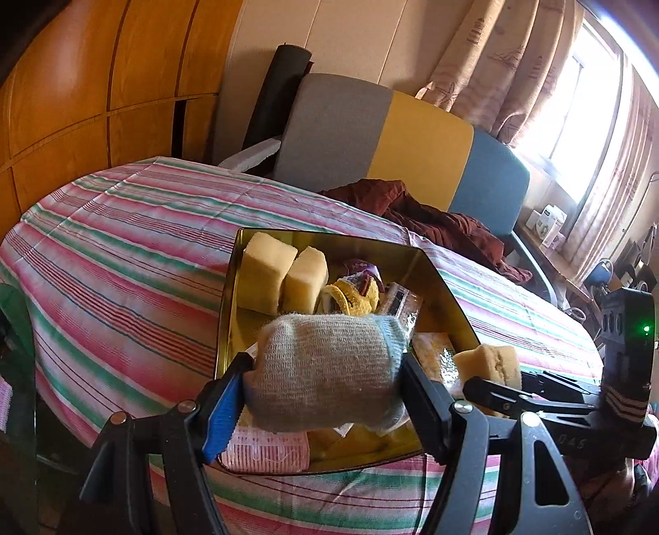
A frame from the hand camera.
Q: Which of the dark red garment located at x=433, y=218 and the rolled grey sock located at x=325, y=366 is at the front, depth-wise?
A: The rolled grey sock.
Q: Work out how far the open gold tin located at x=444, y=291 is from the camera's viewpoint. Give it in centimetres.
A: 32.1 cm.
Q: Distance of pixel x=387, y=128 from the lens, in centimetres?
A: 84.2 cm.
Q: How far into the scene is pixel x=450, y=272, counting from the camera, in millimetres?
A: 462 mm.
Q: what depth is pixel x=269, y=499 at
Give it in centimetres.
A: 14.6 cm.
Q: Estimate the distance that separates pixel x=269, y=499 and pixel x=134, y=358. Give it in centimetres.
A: 18.4 cm.
